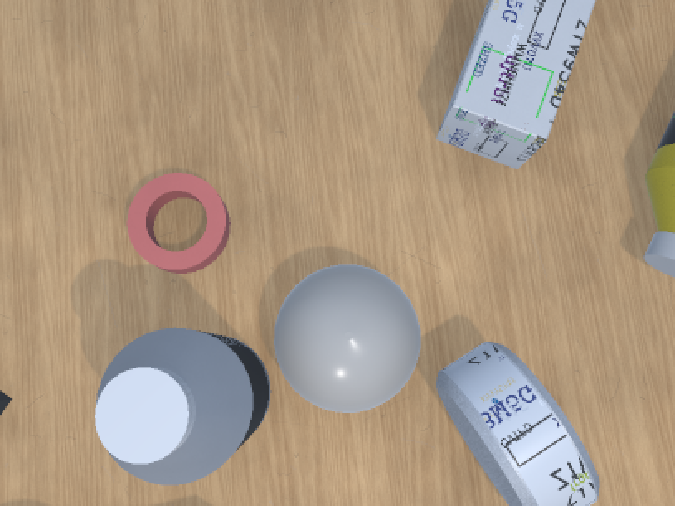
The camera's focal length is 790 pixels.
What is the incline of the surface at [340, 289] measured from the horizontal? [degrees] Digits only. 39
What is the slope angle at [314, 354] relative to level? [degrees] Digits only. 30
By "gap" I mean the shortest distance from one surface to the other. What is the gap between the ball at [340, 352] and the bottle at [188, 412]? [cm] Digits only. 1
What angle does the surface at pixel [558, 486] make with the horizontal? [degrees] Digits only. 28
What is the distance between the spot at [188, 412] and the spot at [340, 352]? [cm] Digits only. 11
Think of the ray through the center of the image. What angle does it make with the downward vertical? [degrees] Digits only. 7
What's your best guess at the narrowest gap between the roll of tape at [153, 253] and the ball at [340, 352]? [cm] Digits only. 5
